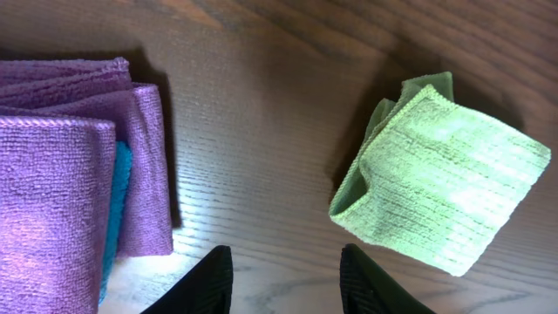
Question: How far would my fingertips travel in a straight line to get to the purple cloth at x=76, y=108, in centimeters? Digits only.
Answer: 14.2

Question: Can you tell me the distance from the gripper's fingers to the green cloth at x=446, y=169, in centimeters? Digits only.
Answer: 16.0

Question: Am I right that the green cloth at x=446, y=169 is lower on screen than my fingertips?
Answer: no

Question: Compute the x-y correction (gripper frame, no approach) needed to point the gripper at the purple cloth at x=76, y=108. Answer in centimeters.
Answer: left 11.3, up 2.8

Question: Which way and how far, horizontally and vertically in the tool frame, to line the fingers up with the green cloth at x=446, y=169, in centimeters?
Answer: right 11.8, down 2.3

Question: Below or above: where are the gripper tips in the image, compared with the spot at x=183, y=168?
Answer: below

